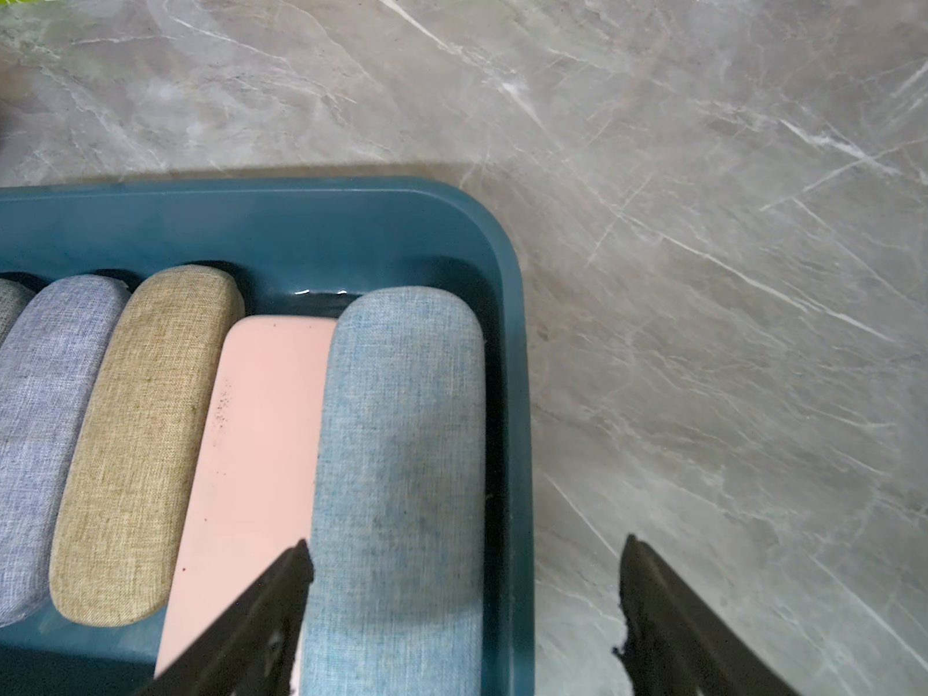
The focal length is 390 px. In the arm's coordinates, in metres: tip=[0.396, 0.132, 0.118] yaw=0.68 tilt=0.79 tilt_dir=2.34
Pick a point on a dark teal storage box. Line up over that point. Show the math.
Dark teal storage box: pixel (324, 216)
Where the gripper would land: (468, 548)
Error right in the image ~ -0.067 m
Error up in the image ~ 0.129 m
Image right, in the arm's axes = (cos(yaw), sin(yaw)) = (cos(0.68), sin(0.68)) = (0.778, 0.629)
Image up, in the arm's axes = (-sin(yaw), cos(yaw)) = (-0.629, 0.778)
Move = error right * image right + error up * image up = -0.067 * (0.778, 0.629) + 0.129 * (-0.629, 0.778) = (-0.133, 0.058) m
Target = tip + move = (0.396, 0.132) + (-0.133, 0.058) = (0.263, 0.190) m
Length of the move = sqrt((-0.133)**2 + 0.058**2) = 0.145 m
Already lined up (within 0.02 m)? 0.145 >= 0.02, so no
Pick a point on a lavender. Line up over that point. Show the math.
Lavender: pixel (22, 445)
Where the gripper would land: (468, 548)
Error right in the image ~ -0.212 m
Error up in the image ~ 0.034 m
Image right, in the arm's axes = (cos(yaw), sin(yaw)) = (cos(0.68), sin(0.68)) = (0.778, 0.629)
Image up, in the arm's axes = (-sin(yaw), cos(yaw)) = (-0.629, 0.778)
Move = error right * image right + error up * image up = -0.212 * (0.778, 0.629) + 0.034 * (-0.629, 0.778) = (-0.186, -0.107) m
Target = tip + move = (0.396, 0.132) + (-0.186, -0.107) = (0.210, 0.025) m
Length of the move = sqrt((-0.186)**2 + (-0.107)**2) = 0.215 m
Already lined up (within 0.02 m)? 0.215 >= 0.02, so no
